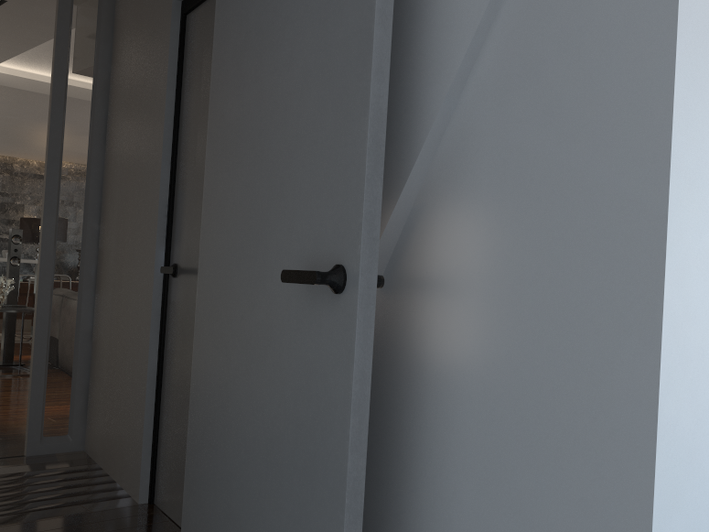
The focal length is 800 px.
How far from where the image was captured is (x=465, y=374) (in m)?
1.53

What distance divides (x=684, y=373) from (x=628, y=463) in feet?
0.52

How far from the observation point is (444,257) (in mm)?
1620

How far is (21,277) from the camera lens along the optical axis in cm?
1217

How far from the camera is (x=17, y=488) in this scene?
11.9 ft

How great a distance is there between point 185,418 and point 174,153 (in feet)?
3.59

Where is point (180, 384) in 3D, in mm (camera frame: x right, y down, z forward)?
(-668, 458, 3226)

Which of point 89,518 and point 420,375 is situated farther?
point 89,518

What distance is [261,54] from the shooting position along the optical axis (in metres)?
2.07

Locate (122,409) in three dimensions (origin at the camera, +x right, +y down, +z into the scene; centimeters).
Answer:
(-103, 64, 376)

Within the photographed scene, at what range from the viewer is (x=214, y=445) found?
2.18 meters

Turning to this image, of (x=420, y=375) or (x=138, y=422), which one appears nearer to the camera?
(x=420, y=375)

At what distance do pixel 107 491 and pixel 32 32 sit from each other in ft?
11.3

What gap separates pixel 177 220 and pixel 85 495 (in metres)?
1.22

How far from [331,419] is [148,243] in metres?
2.14

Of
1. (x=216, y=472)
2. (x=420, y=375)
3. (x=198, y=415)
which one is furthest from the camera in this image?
(x=198, y=415)

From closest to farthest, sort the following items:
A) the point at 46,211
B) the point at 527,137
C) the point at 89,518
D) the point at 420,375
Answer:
the point at 527,137 → the point at 420,375 → the point at 89,518 → the point at 46,211

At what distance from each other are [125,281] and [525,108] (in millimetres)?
2800

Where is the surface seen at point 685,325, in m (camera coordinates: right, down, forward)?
(0.49, 0.09, 1.15)

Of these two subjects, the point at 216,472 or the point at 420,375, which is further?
the point at 216,472

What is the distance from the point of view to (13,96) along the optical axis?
26.0ft

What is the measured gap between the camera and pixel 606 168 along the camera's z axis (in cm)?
124

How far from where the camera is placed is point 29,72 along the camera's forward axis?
7.72m
